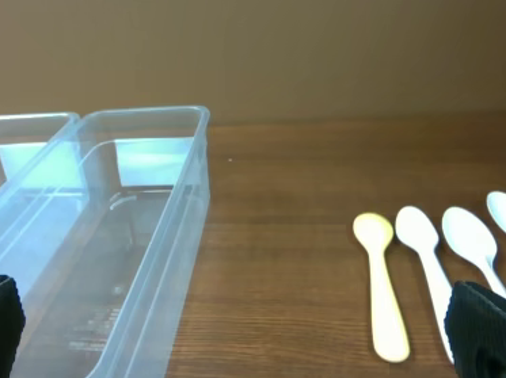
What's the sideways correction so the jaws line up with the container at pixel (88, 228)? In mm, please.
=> 147 millimeters to the left
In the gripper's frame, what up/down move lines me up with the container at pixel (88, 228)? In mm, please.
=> 194 millimeters down
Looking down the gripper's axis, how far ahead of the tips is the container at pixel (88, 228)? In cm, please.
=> 29 centimeters
